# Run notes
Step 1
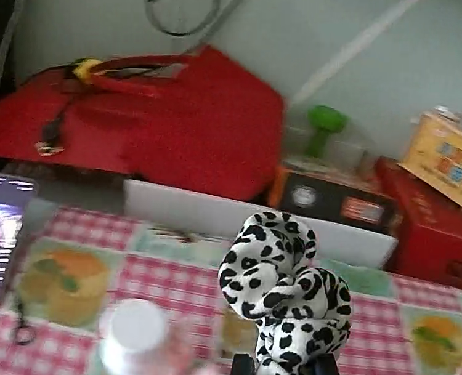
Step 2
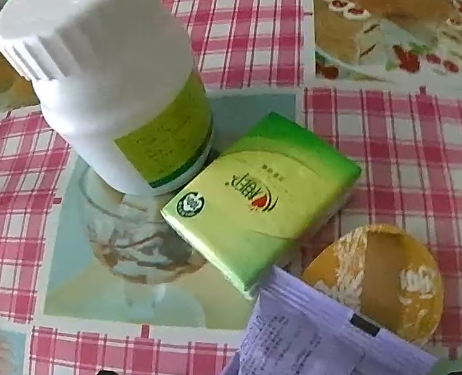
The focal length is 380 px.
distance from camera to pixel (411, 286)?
11.7 cm
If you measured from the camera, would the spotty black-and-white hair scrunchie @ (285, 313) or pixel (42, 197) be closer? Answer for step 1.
the spotty black-and-white hair scrunchie @ (285, 313)
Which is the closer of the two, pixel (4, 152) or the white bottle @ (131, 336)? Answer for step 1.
the white bottle @ (131, 336)
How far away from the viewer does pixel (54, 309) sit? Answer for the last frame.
15.4 cm
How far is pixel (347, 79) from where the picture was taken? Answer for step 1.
72.1 cm
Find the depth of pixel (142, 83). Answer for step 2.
11.2 cm
